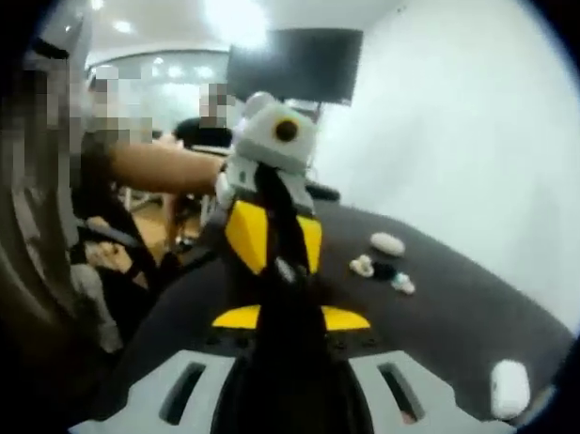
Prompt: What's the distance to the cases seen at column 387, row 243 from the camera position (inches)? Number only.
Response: 11.8

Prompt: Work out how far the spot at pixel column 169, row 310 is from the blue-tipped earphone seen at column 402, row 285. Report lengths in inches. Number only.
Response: 8.7

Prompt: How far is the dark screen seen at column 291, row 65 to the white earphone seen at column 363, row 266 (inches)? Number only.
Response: 31.1

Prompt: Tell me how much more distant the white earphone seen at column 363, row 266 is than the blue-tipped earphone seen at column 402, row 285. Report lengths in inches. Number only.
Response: 1.2

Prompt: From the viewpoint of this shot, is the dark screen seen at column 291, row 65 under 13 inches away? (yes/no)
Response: No

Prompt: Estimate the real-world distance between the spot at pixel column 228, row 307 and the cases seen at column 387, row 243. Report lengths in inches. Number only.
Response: 10.7

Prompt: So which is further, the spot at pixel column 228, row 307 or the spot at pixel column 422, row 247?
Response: spot at pixel column 422, row 247

